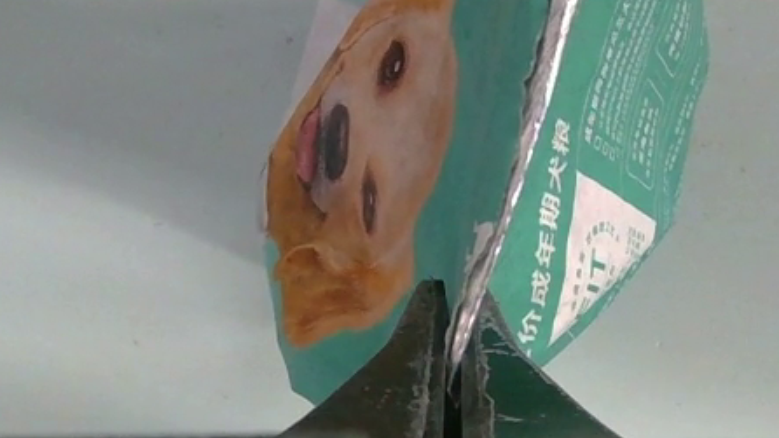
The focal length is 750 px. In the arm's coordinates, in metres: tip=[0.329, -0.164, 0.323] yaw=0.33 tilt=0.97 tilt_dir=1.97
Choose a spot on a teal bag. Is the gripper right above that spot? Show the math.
Teal bag: pixel (388, 212)
Where the gripper would land: (510, 284)
Gap right in the picture ≈ -0.018 m
Gap up in the picture ≈ 0.020 m
Picture right, in the arm's axes = (cos(yaw), sin(yaw)) = (cos(0.33), sin(0.33)) = (0.946, 0.324)
Picture up, in the arm's axes = (-sin(yaw), cos(yaw)) = (-0.324, 0.946)
Move = gap right × picture right + gap up × picture up = -0.018 × (0.946, 0.324) + 0.020 × (-0.324, 0.946) = (-0.024, 0.013) m
Goal = tip + move = (0.329, -0.164) + (-0.024, 0.013) = (0.305, -0.151) m
Distance to move = √((-0.024)² + 0.013²) = 0.027 m
Lined up (within 0.02 m)? 0.027 ≥ 0.02, so no
